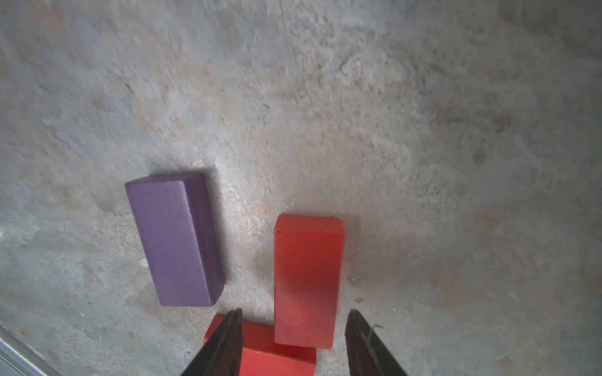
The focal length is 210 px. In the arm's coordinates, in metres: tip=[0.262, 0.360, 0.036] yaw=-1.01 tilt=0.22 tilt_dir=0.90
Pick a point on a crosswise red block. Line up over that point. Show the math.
Crosswise red block: at (279, 362)
Spot straight below the gripper: (295, 307)
Error right in the picture ≈ -0.008 m
Error up in the picture ≈ -0.037 m
Picture right, in the arm's axes = (cos(yaw), sin(yaw)) = (cos(-1.01), sin(-1.01)) = (0.532, -0.847)
Picture up, in the arm's axes = (-sin(yaw), cos(yaw)) = (0.847, 0.532)
Move = error right × picture right + error up × picture up = -0.008 × (0.532, -0.847) + (-0.037) × (0.847, 0.532) = (-0.036, -0.013) m
Goal = tip + move = (0.262, 0.360) + (-0.036, -0.013) = (0.226, 0.347) m
Length of the move = √((-0.036)² + (-0.013)²) = 0.038 m
Lined up before the move (within 0.02 m)? 0.038 ≥ 0.02, so no
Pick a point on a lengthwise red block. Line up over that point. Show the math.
Lengthwise red block: at (306, 261)
Spot straight below the gripper: (295, 307)
Error right in the picture ≈ 0.005 m
Error up in the picture ≈ 0.024 m
Picture right, in the arm's axes = (cos(yaw), sin(yaw)) = (cos(-1.01), sin(-1.01)) = (0.532, -0.847)
Picture up, in the arm's axes = (-sin(yaw), cos(yaw)) = (0.847, 0.532)
Move = error right × picture right + error up × picture up = 0.005 × (0.532, -0.847) + 0.024 × (0.847, 0.532) = (0.023, 0.009) m
Goal = tip + move = (0.262, 0.360) + (0.023, 0.009) = (0.285, 0.369) m
Length of the move = √(0.023² + 0.009²) = 0.025 m
Lined up before the move (within 0.02 m)? 0.025 ≥ 0.02, so no
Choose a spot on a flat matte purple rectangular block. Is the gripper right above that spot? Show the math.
Flat matte purple rectangular block: at (176, 241)
Spot straight below the gripper: (295, 307)
Error right in the picture ≈ -0.057 m
Error up in the picture ≈ 0.028 m
Picture right, in the arm's axes = (cos(yaw), sin(yaw)) = (cos(-1.01), sin(-1.01)) = (0.532, -0.847)
Picture up, in the arm's axes = (-sin(yaw), cos(yaw)) = (0.847, 0.532)
Move = error right × picture right + error up × picture up = -0.057 × (0.532, -0.847) + 0.028 × (0.847, 0.532) = (-0.007, 0.063) m
Goal = tip + move = (0.262, 0.360) + (-0.007, 0.063) = (0.255, 0.423) m
Length of the move = √((-0.007)² + 0.063²) = 0.063 m
Lined up (within 0.02 m)? 0.063 ≥ 0.02, so no
